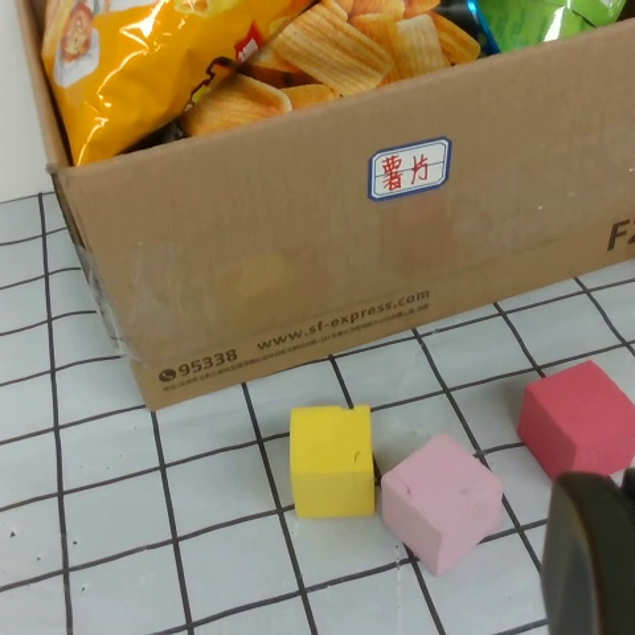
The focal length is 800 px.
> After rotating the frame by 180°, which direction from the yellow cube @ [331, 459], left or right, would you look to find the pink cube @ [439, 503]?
Left
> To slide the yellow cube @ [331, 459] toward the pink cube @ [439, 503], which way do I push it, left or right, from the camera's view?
Right
